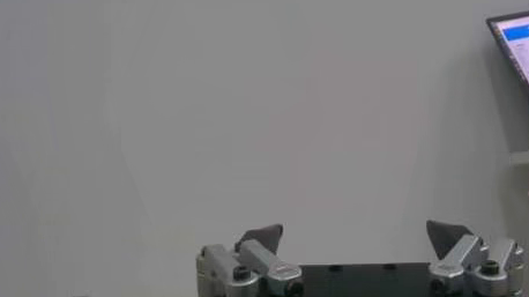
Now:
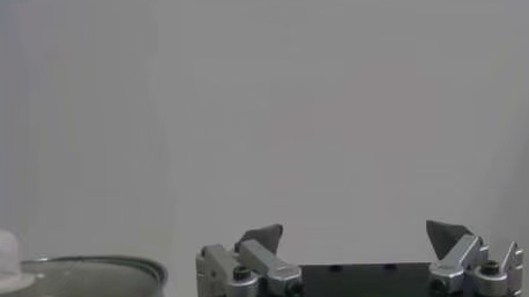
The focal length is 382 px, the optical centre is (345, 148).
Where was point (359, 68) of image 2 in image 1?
[272, 73]
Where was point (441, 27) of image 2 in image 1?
[342, 21]
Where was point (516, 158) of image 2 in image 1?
[437, 129]
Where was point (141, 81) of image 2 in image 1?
[48, 126]
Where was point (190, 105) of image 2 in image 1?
[106, 141]
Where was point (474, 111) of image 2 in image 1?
[388, 93]
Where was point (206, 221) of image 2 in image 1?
[145, 256]
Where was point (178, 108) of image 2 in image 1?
[94, 146]
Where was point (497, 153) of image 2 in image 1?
[418, 127]
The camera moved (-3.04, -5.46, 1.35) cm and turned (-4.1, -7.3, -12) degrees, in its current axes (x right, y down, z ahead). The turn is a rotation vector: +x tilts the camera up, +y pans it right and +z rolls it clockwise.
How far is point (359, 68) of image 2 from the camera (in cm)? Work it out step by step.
Same point in image 1: (272, 73)
Lens distortion: small
With the camera's turn undone = (272, 73) rotated by (4.1, 7.3, 12) degrees = (340, 37)
Shift in y = 37 - 68 = -31 px
Pixels from centre = 37 - 148 = -111 px
Depth = (focal length · move down - pixels from centre · move ahead) / shift = (382 · (-5.46) - (-111) · 1.35) / (-31) = (-2085.72 - (-149.85)) / (-31) = -1935.87 / (-31) = 62.4 cm
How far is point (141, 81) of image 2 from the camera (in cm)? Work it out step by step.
Same point in image 1: (48, 126)
Lens distortion: small
With the camera's turn undone = (48, 126) rotated by (4.1, 7.3, 12) degrees = (129, 49)
Shift in y = 49 - 81 = -32 px
Pixels from centre = 49 - 148 = -99 px
Depth = (focal length · move down - pixels from centre · move ahead) / shift = (382 · (-5.46) - (-99) · 1.35) / (-32) = (-2085.72 - (-133.65)) / (-32) = -1952.07 / (-32) = 61.0 cm
